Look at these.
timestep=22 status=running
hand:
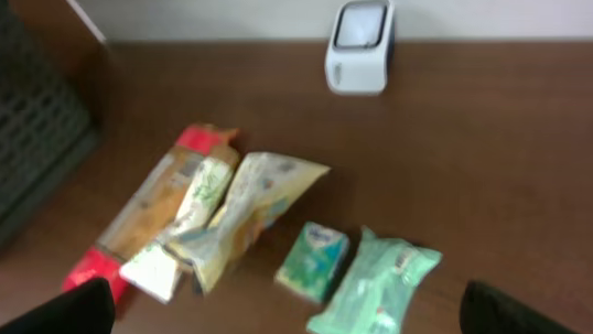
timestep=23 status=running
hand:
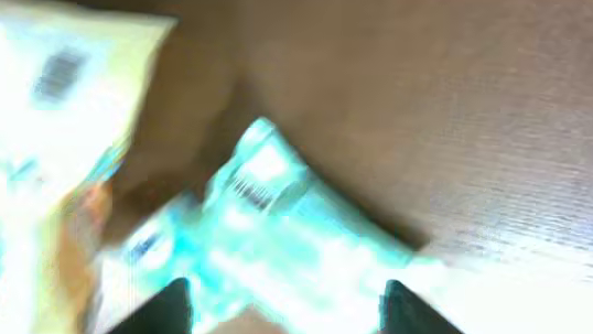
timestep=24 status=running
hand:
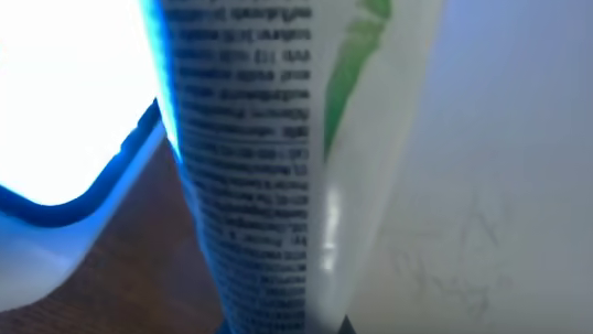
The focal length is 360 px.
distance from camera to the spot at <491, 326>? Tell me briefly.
I'd estimate 45.6 centimeters.

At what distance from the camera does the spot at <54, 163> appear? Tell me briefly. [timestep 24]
It's about 9.8 centimeters away.

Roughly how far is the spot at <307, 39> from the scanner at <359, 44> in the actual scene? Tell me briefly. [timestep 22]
It comes to 20.4 centimeters.

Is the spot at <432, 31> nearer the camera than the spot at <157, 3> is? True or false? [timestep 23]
True.

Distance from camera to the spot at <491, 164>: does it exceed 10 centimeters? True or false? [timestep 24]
True.

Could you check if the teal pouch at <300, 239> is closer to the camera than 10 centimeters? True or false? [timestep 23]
False.

